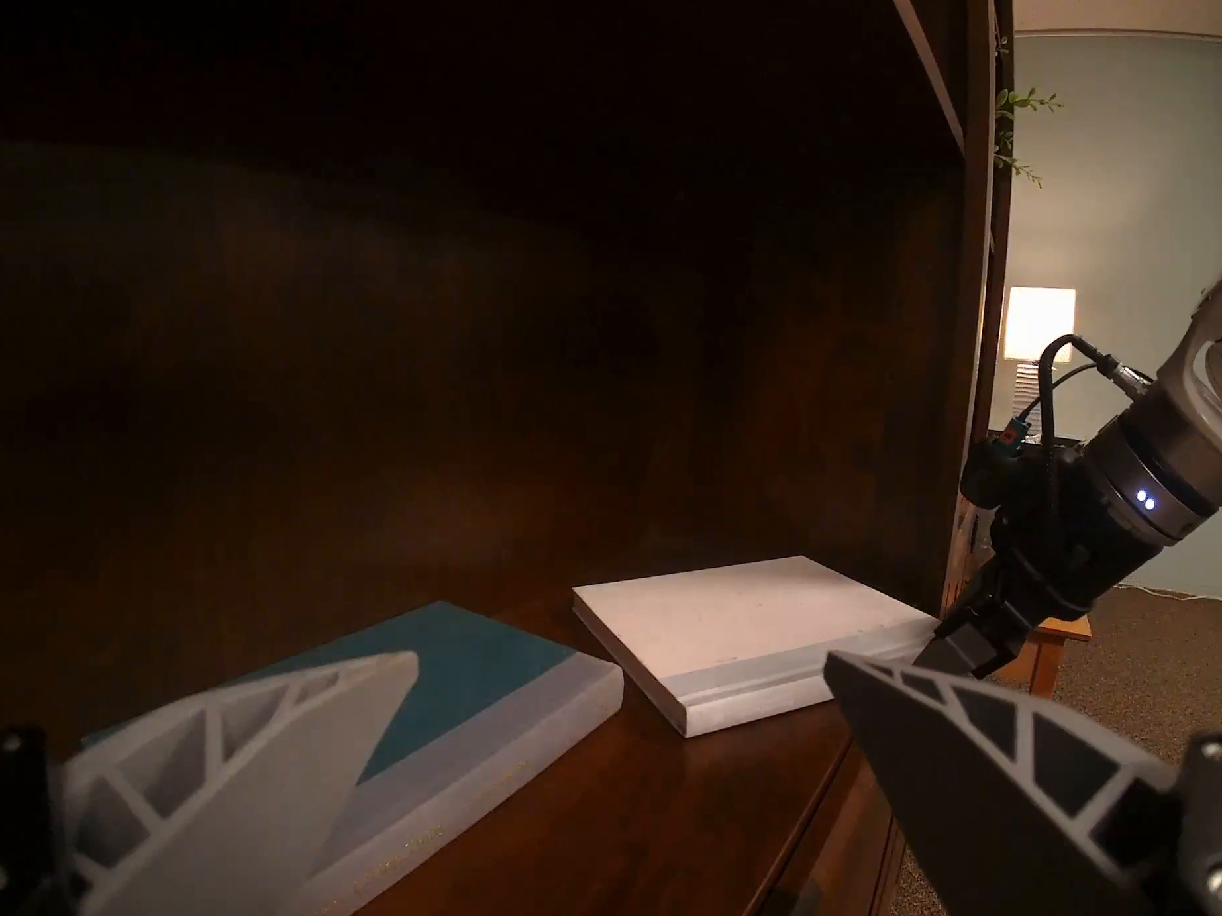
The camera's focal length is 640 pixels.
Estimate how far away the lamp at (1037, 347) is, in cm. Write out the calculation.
Actual size ≈ 44.8 cm
Endpoints: (1033, 399), (1042, 287)
Apparent size = √((1042 − 1033)² + (399 − 287)²) = 112 px
Distance from the camera = focal length × actual size ÷ apparent size = 640 × 44.8 ÷ 112 = 256.0 cm
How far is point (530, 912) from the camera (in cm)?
24.3
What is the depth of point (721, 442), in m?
0.671
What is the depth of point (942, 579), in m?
0.563
